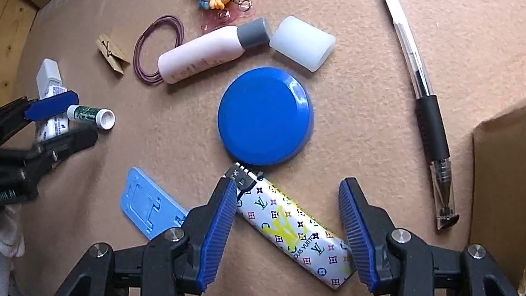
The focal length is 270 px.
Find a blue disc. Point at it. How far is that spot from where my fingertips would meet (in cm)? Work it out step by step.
Where the fingertips would meet: pixel (289, 186), depth ≈ 12.9 cm
Blue disc: pixel (264, 109), depth ≈ 13.1 cm
Ahead = object depth - fingertip depth = 13.1 - 12.9 = 0.2 cm
Right of the fingertips ≈ -1.2 cm
Down from the fingertips ≈ -3.8 cm
Distance = √(ahead² + right² + down²) = √(0.2² + (-1.2)² + (-3.8)²) = 4.0 cm
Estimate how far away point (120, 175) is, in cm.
16.7
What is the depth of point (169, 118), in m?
0.161
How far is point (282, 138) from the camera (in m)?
0.126
